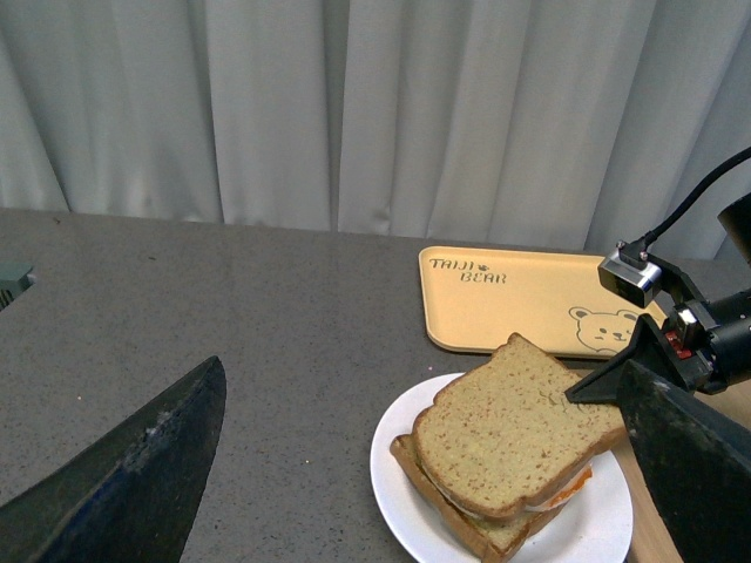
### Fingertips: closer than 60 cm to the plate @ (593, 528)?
yes

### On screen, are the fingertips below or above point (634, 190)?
below

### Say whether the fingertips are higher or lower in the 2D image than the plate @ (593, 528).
higher

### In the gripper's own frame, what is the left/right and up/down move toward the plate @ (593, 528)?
15.0 cm to the right, 25.1 cm down

